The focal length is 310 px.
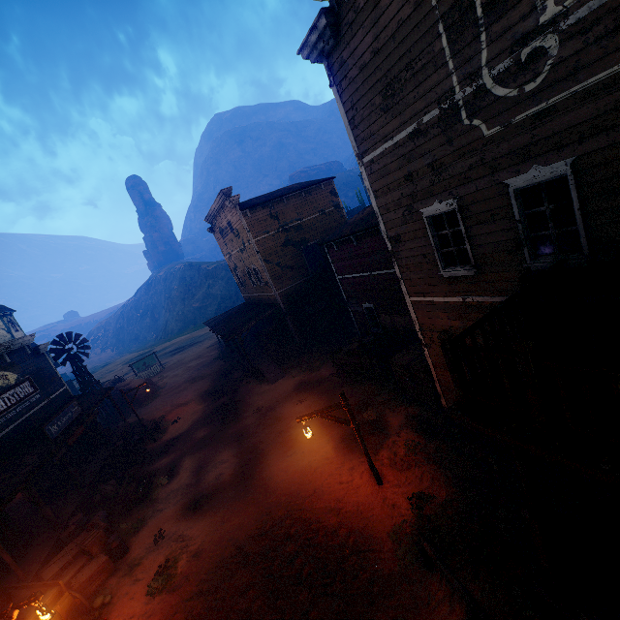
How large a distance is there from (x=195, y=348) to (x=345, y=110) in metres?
39.4

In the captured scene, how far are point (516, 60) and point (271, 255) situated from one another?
726 inches

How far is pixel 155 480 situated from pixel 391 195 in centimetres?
1618

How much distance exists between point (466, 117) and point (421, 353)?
29.3 feet

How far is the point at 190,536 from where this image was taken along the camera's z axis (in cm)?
1082

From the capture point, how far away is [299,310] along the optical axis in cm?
2166

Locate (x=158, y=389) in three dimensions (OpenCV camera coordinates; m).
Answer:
(-14.73, 7.77, 30.12)

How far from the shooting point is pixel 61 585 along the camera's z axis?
8.94 meters

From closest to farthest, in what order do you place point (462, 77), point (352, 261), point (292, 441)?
point (462, 77) → point (292, 441) → point (352, 261)

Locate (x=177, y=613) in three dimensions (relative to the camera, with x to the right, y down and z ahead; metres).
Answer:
(-3.58, 8.22, 8.39)

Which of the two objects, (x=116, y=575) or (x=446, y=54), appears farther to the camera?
(x=116, y=575)

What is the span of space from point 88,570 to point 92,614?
1406mm

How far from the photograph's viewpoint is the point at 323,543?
28.2 feet

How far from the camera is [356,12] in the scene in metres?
6.46

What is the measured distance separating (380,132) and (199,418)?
62.5ft

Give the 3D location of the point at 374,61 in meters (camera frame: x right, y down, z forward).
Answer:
(1.38, -5.31, 6.62)

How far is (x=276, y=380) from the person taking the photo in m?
20.5

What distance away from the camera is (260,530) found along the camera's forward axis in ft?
32.4

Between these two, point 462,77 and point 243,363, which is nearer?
point 462,77

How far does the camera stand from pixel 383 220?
8.54 meters

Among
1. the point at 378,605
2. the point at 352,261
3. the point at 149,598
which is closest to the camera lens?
the point at 378,605

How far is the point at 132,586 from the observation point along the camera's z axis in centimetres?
980

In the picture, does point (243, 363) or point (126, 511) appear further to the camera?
point (243, 363)
